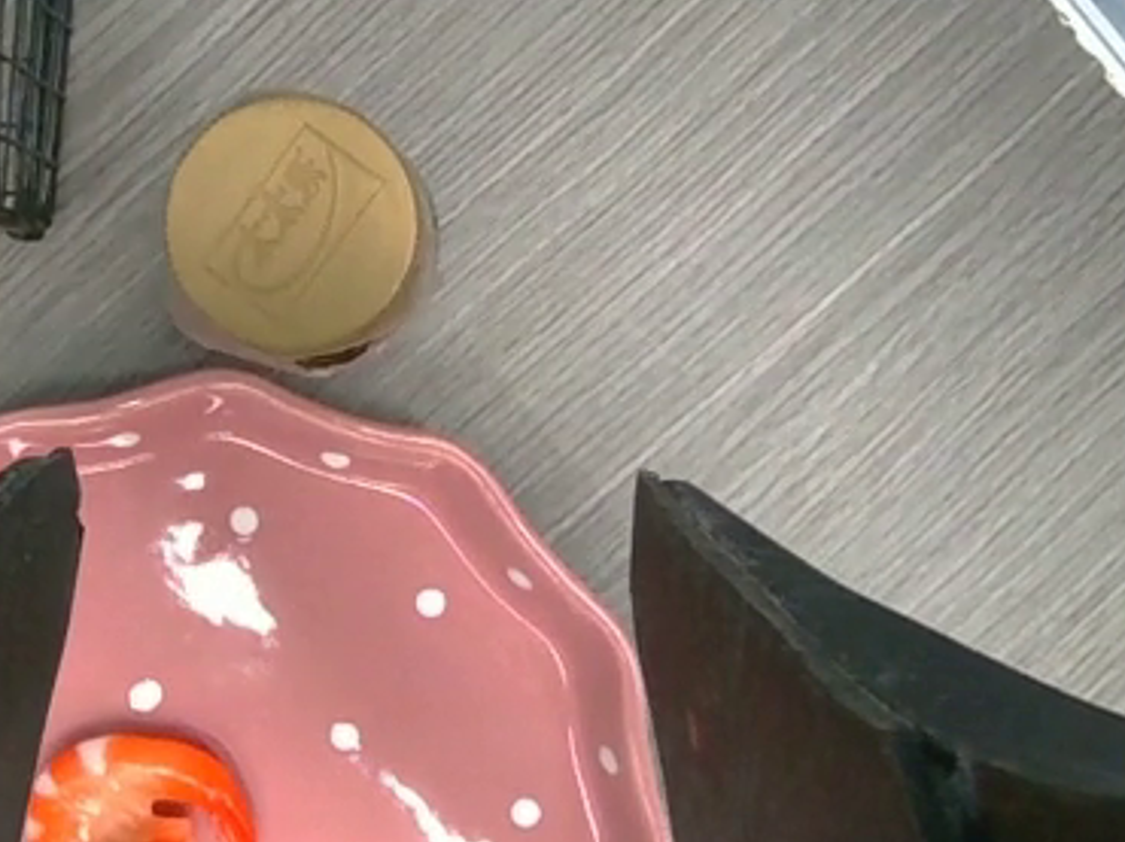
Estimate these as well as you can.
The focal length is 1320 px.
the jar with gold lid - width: 60mm
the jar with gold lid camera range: 289mm
